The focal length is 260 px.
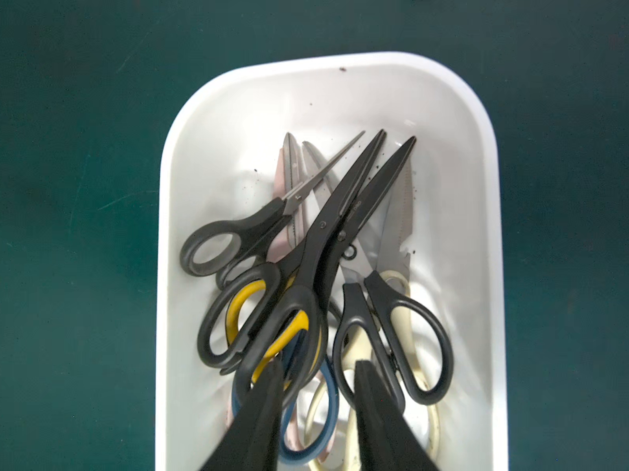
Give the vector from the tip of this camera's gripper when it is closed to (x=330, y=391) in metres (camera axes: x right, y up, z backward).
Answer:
(0.013, -0.041, -0.071)

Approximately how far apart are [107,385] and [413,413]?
0.235 metres

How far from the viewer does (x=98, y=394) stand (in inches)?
8.25

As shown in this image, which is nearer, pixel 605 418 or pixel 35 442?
pixel 605 418

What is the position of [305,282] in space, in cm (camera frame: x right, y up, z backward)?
(-0.6, -2.7, -16.0)

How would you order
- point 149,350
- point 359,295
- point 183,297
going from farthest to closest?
point 149,350
point 359,295
point 183,297

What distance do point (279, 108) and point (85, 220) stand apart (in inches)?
7.47

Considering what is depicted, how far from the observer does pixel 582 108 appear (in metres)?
0.180

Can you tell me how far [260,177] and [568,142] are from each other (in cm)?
20.9

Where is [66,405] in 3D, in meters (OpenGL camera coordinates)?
(-0.207, -0.132, -0.212)

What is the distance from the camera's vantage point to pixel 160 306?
135mm

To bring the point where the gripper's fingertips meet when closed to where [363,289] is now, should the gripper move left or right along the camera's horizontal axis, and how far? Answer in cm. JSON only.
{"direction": "right", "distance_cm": 3.5}

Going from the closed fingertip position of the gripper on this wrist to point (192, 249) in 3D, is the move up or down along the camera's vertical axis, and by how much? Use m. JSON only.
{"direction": "up", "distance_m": 0.043}

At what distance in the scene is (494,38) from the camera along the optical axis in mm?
188

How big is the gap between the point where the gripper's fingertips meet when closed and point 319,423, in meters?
0.110

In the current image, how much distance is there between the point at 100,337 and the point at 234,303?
141 millimetres

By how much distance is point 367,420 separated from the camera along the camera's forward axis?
7.4 cm

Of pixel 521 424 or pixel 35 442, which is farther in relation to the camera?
pixel 35 442

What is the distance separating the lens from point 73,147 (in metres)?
0.222

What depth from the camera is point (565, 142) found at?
0.591 feet

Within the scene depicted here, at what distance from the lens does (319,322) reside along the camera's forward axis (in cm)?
15.5

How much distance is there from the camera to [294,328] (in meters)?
0.154

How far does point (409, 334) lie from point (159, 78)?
269 mm

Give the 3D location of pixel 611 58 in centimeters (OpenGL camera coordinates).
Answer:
(19.4, 10.8, -17.9)

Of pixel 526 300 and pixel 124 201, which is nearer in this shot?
pixel 526 300

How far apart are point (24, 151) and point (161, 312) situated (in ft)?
0.759

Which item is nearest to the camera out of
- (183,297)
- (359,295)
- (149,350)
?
(183,297)
